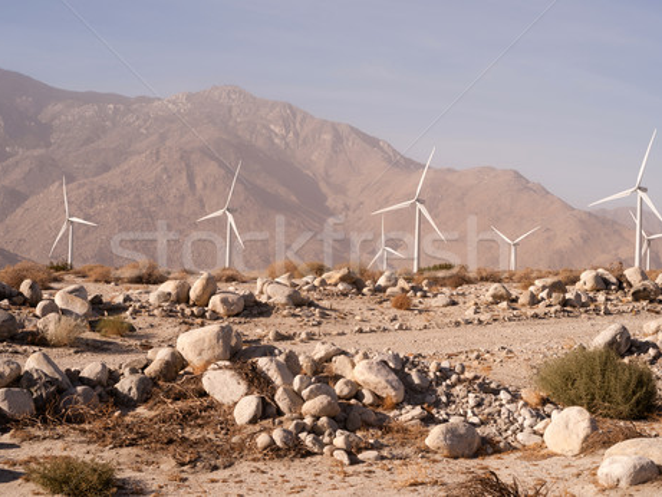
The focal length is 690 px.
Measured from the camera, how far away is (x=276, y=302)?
86.9ft

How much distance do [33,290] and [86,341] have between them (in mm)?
4955

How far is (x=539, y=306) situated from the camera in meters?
27.9

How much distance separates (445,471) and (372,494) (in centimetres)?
168

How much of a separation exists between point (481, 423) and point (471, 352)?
243 inches

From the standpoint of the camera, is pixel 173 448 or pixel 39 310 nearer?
pixel 173 448

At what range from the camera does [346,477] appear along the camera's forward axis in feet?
36.1

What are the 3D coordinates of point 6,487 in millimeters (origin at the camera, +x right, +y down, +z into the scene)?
(-4953, 3651, 10312)

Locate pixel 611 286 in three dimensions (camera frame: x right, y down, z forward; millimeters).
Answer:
(12544, 1711, 31175)

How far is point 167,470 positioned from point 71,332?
32.9 ft

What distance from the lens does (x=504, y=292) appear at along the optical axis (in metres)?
28.9

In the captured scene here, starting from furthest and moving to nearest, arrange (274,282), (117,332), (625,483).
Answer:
(274,282) > (117,332) > (625,483)

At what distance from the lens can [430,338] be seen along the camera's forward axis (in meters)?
22.9

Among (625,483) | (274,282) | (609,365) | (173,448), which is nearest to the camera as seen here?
(625,483)

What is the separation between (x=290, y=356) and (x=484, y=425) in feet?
14.2

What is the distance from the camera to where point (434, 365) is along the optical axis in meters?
15.7

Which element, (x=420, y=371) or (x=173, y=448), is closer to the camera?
(x=173, y=448)

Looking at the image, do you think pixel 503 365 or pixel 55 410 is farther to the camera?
pixel 503 365

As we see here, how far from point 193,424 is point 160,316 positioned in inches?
449

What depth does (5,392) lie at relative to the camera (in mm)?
12943

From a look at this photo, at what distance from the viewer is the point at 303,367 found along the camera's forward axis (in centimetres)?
1511

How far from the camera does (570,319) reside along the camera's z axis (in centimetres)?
2637

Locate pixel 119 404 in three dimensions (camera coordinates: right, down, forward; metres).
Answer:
(-4.40, 3.25, 14.15)
